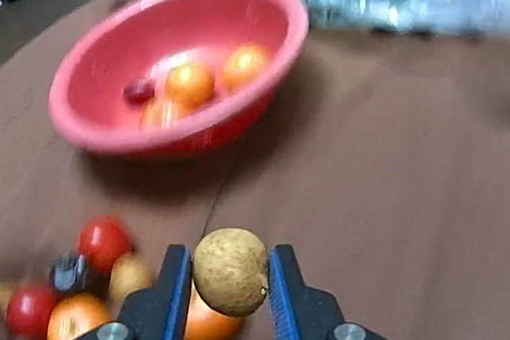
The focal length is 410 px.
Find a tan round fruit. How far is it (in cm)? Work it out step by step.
Position in the image: (227, 258)
Edge pixels: (230, 228), (230, 316)
Span in the image = 316 − 228 = 88 px
Real span ≈ 2.5 cm
Distance from the camera = focal length × real span ÷ span in the image = 410 × 2.5 ÷ 88 = 11.6 cm
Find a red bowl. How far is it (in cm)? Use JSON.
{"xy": [201, 20], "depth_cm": 34.5}
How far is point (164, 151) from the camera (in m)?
0.249
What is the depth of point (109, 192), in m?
0.281
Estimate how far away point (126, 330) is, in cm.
7.7
